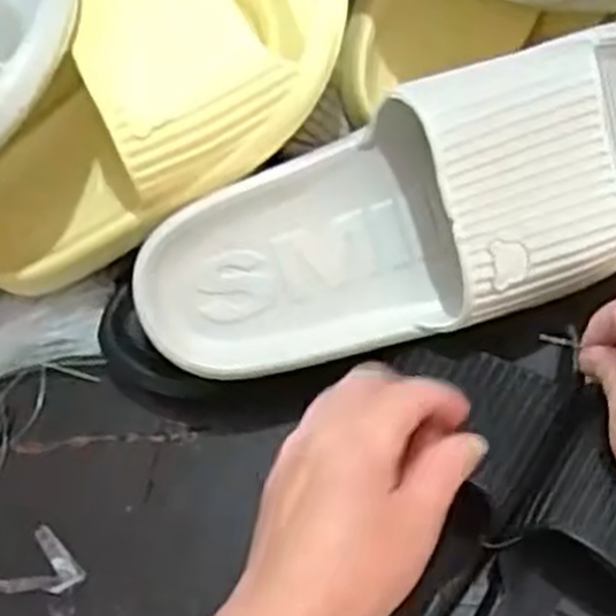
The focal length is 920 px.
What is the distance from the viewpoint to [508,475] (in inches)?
16.55

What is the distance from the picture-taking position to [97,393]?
53.0 cm

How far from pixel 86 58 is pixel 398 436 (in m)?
0.238

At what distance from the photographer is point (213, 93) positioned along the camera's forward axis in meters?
0.438

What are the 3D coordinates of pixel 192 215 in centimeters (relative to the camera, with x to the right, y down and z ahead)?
(-5.2, -4.1, 45.6)

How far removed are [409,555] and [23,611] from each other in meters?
0.262

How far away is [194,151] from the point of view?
450 mm

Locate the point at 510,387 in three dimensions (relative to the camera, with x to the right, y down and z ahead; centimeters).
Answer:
(10.1, 3.9, 45.3)

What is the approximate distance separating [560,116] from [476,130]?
41mm

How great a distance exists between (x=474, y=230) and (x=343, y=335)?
8.8 cm

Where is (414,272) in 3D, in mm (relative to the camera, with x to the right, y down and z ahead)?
(54, -17, 465)

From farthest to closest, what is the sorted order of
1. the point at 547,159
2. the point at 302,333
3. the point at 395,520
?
the point at 302,333 → the point at 547,159 → the point at 395,520

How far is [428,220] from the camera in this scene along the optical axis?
0.463 metres

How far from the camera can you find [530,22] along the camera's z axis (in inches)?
20.40

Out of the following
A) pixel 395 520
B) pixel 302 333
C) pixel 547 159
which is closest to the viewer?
pixel 395 520

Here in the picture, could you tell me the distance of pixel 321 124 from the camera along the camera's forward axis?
49.3 centimetres

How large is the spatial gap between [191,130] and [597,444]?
0.236 m

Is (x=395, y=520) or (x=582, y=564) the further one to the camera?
(x=582, y=564)

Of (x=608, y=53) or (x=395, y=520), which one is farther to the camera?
(x=608, y=53)

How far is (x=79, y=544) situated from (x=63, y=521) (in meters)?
0.016

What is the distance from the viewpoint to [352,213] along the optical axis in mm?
462

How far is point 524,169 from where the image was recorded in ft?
1.384
